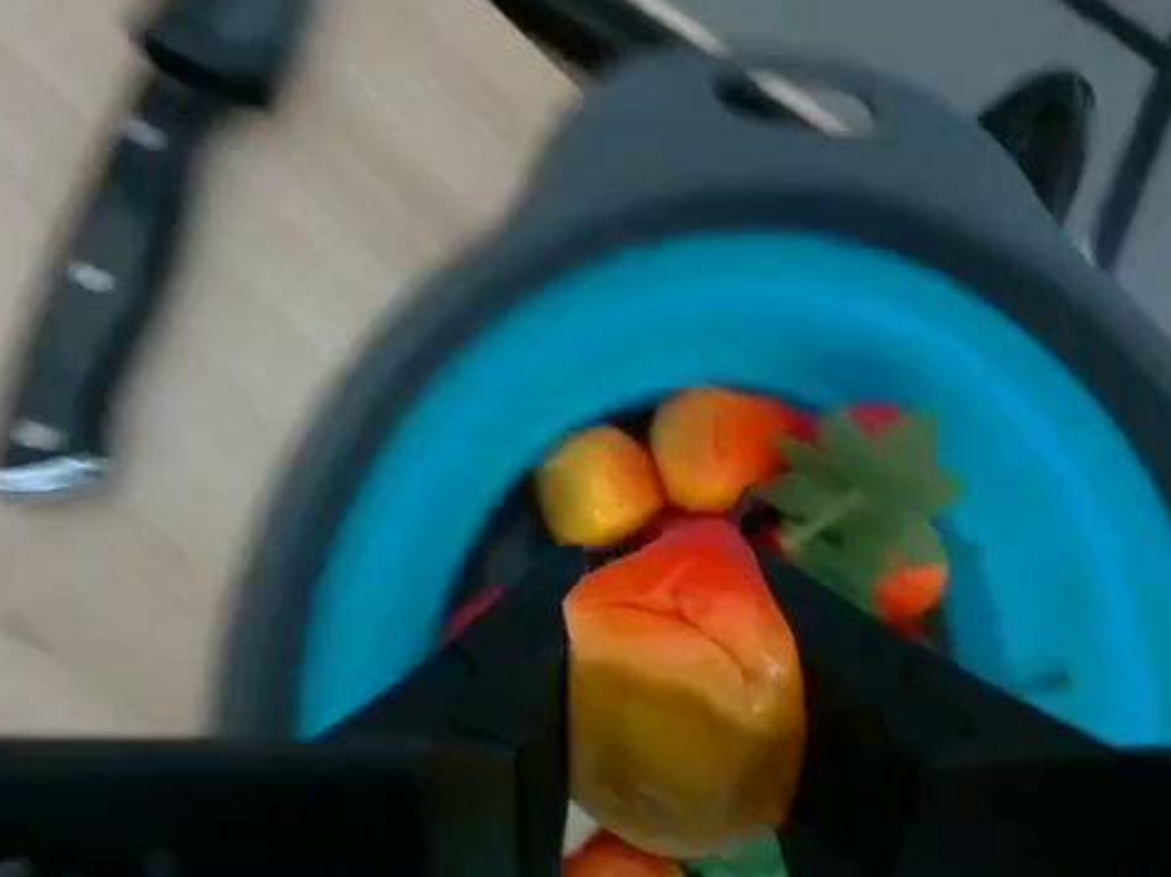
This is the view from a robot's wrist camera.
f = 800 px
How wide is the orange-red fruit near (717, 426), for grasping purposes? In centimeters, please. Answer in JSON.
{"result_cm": 3.1}

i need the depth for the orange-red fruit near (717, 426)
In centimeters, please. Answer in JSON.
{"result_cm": 17.8}

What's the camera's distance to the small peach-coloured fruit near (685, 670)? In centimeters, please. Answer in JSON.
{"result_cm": 7.5}

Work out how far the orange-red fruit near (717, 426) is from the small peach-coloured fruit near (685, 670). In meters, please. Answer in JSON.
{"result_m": 0.108}

